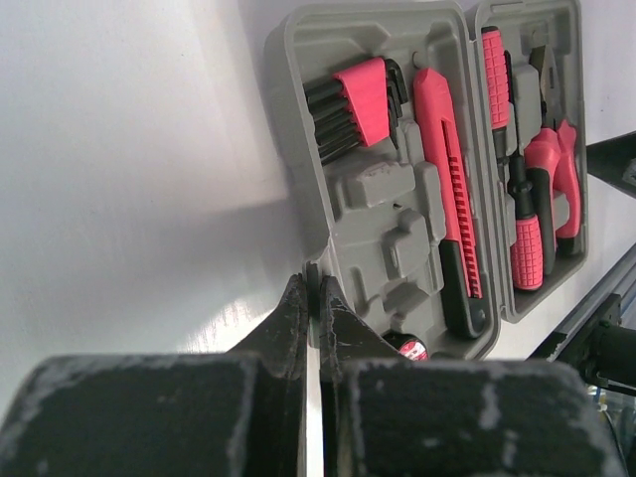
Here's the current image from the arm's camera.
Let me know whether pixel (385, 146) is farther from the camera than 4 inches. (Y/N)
Y
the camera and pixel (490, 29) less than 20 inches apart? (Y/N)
Y
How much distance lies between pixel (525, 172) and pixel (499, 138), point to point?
roughly 1.7 inches
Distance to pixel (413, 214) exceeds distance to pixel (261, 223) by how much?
roughly 1.5 inches
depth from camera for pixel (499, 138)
roughly 9.0 inches
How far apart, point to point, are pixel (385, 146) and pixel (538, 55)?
roughly 5.9 inches
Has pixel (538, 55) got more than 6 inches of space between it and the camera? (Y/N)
Y
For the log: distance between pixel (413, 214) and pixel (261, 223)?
roughly 3.1 inches
